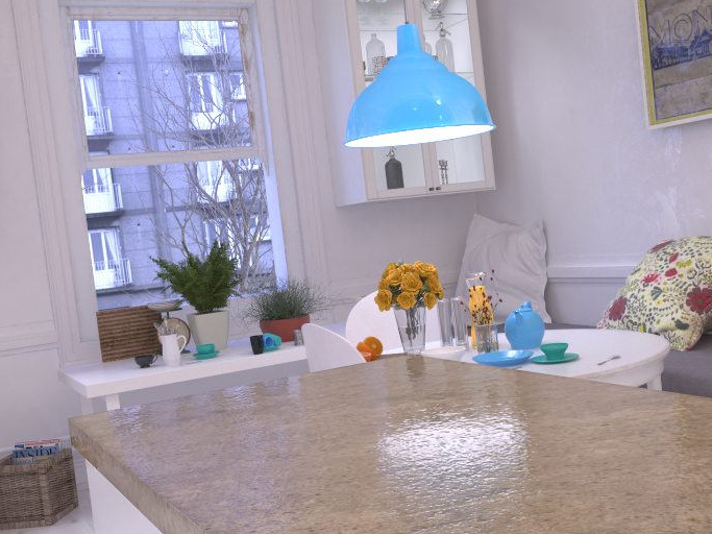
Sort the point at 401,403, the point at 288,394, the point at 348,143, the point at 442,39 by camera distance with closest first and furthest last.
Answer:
the point at 401,403
the point at 288,394
the point at 348,143
the point at 442,39

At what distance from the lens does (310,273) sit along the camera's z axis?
201 inches

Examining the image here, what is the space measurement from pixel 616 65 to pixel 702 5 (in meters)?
0.62

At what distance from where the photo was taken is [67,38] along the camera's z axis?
15.4ft

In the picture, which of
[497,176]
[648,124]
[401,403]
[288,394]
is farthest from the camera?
[497,176]

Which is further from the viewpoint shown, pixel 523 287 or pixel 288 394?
pixel 523 287

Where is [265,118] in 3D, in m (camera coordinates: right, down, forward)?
(-0.50, -0.81, 5.10)

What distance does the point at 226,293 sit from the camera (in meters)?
4.21

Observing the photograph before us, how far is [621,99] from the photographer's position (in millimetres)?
4372

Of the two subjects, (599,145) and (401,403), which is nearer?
(401,403)

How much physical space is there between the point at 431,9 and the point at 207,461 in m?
4.25

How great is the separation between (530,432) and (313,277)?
406 cm

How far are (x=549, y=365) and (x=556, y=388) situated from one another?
1478 millimetres

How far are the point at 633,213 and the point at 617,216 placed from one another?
0.11 meters

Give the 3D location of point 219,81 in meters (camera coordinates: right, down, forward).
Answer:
(-0.74, -1.00, 5.04)

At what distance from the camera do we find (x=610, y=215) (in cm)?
454

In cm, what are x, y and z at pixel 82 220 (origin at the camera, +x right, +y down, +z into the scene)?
(-135, -23, 462)

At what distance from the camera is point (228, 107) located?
5.07m

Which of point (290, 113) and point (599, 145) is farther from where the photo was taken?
point (290, 113)

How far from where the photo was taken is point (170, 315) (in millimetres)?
4798

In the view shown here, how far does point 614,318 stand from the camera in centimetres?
387

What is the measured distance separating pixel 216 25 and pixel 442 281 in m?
1.92

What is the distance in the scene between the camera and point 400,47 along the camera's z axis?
11.0 feet
